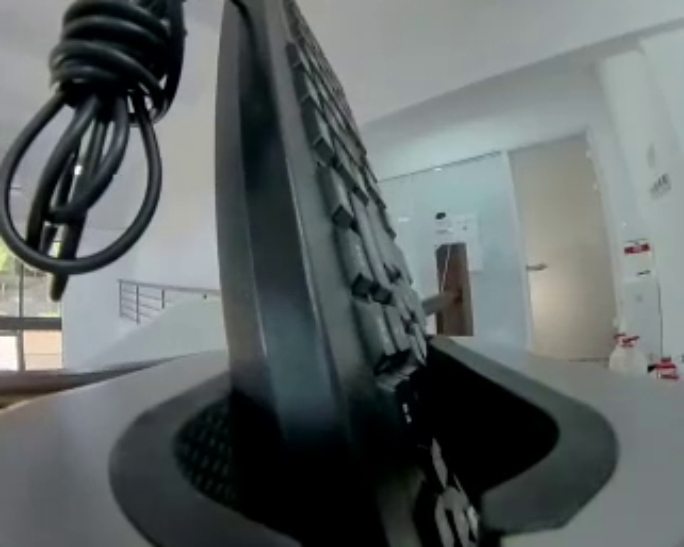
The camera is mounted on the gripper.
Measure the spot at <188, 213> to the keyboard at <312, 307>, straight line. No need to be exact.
Somewhere around 4.3 metres.

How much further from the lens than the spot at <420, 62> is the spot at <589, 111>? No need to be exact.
Roughly 0.7 metres.

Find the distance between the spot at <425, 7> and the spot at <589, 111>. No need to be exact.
Approximately 2.1 metres.

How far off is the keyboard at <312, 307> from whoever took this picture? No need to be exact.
The depth is 0.1 metres.

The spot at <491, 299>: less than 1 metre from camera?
Nope.

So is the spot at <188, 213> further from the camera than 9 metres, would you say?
Nope.

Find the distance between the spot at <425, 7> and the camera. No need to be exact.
The depth is 1.6 metres.

